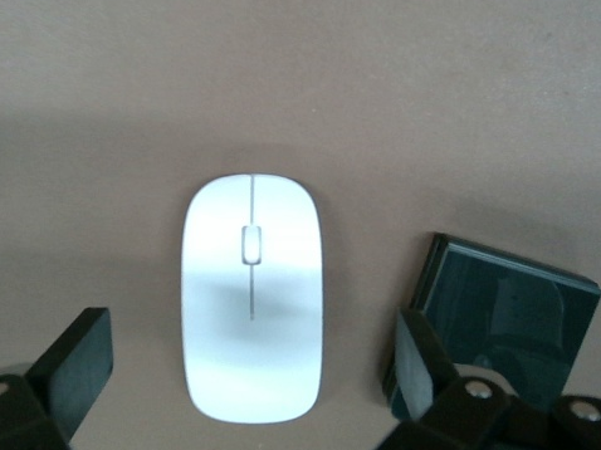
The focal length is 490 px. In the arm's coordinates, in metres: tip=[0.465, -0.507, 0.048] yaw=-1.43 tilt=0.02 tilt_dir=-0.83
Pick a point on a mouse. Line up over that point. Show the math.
Mouse: pixel (252, 257)
Going straight down, the gripper lands at: (258, 318)
Gap right in the image ≈ -0.002 m
Gap up in the image ≈ 0.023 m
Image right, in the arm's axes = (cos(yaw), sin(yaw)) = (cos(-1.43), sin(-1.43)) = (0.140, -0.990)
Image up, in the arm's axes = (-sin(yaw), cos(yaw)) = (0.990, 0.140)
Move = gap right * image right + gap up * image up = -0.002 * (0.140, -0.990) + 0.023 * (0.990, 0.140) = (0.022, 0.005) m
Goal = tip + move = (0.465, -0.507) + (0.022, 0.005) = (0.487, -0.502) m
Distance to move = sqrt(0.022^2 + 0.005^2) = 0.023 m
Lined up before the move (within 0.02 m)? 0.023 >= 0.02, so no
